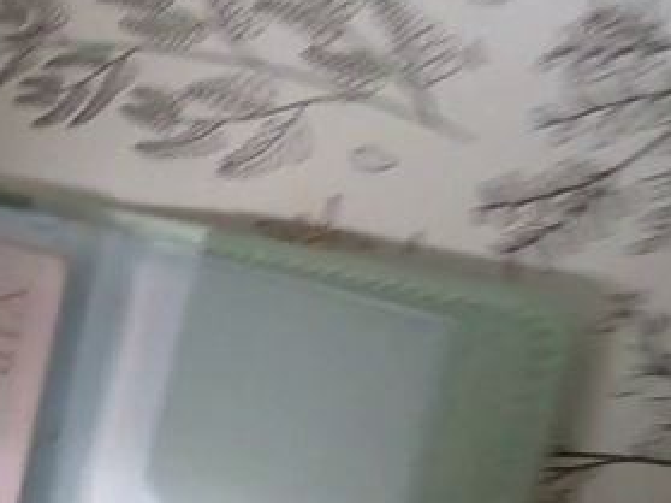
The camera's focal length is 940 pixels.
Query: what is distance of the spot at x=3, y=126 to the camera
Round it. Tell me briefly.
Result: Somewhere near 7 in.
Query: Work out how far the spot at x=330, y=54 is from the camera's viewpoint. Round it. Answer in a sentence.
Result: That's 6 in.
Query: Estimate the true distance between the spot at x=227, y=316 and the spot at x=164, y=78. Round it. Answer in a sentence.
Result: They're about 2 in apart.
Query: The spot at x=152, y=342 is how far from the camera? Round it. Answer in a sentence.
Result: It's roughly 6 in from the lens.
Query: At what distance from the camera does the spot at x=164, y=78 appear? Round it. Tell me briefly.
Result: 6 in from the camera.
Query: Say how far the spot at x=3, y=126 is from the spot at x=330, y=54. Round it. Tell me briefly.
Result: Best guess: 3 in.
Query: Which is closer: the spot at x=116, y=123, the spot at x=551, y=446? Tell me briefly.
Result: The spot at x=551, y=446, I think.
